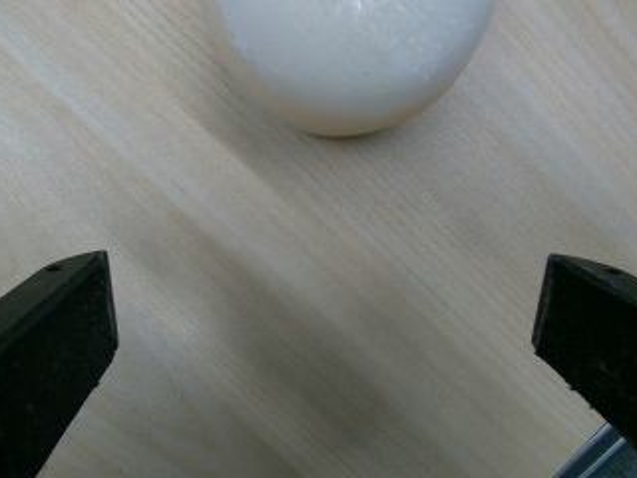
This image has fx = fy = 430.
Weighing the smooth white ball at (x=353, y=60) against the point at (x=409, y=377) for camera distance, the nearer is the smooth white ball at (x=353, y=60).
The 3D distance between the smooth white ball at (x=353, y=60) and the point at (x=576, y=399) comes to 5 inches.
The photo places the point at (x=359, y=267) at a depth of 5 inches.
The depth of the point at (x=510, y=265) is 5 inches.
A straight line from the point at (x=452, y=150) to the point at (x=409, y=377) would be 3 inches long.
From where the picture was taken, the point at (x=204, y=58) is about 5 inches away.
Looking through the camera, the point at (x=452, y=150) is about 5 inches away.
